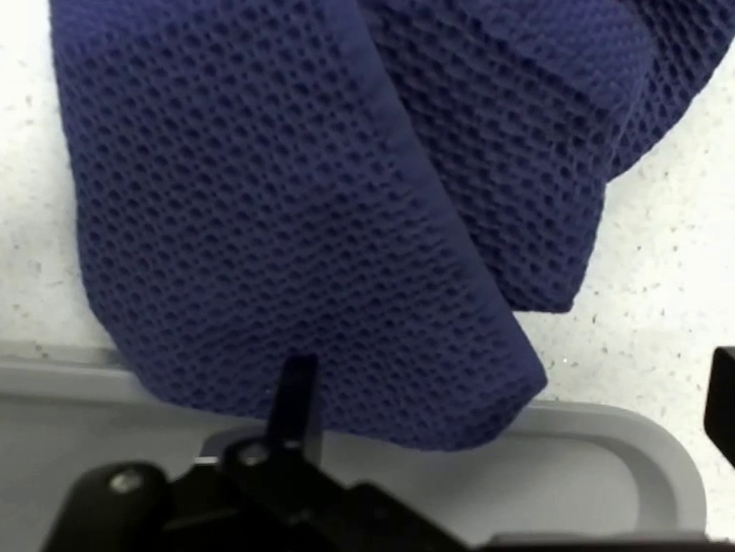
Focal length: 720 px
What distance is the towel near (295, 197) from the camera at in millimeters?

The camera is 185 millimetres from the towel near (295, 197).

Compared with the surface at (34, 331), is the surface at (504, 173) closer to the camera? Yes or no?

yes

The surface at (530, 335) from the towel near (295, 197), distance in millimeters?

About 114 millimetres, straight-line.

